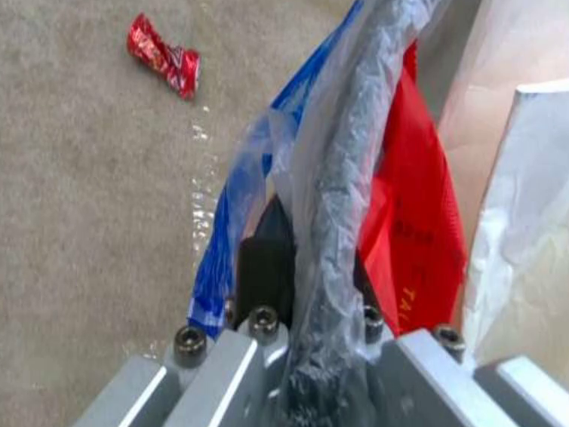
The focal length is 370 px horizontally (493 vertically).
Please give distance of pixel x=109, y=283 from pixel x=86, y=126. Give it in m.
Measured point to point, pixel x=109, y=283 and pixel x=86, y=126 are 0.181 meters apart.
distance from camera to pixel x=10, y=14? Give it in m.
From where the picture was taken, pixel x=10, y=14 is about 0.519 meters away.
Is the camera closer to pixel x=109, y=283 than to pixel x=109, y=42? Yes or no?
Yes.
What's the spatial distance between pixel x=101, y=351 and pixel x=139, y=132? Give it in m.
distance from pixel x=101, y=351 to pixel x=139, y=132 is roughly 0.248 meters
At what distance from the camera does pixel x=101, y=351 appear? Give it in m.
The depth of pixel x=101, y=351 is 0.417 meters.
Need depth of pixel x=115, y=312 from the camera. Give it in m.
The scene depth at pixel x=115, y=312 is 0.440 meters.
Estimate how far pixel x=115, y=312 lies from pixel x=10, y=14 in the physical scene. Give it in m.
Pixel x=115, y=312 lies at a distance from pixel x=10, y=14 of about 0.374 meters.
Please tell me the depth of pixel x=86, y=126 as seen from the camera. Give it in m.
The camera sees pixel x=86, y=126 at a depth of 0.510 meters.
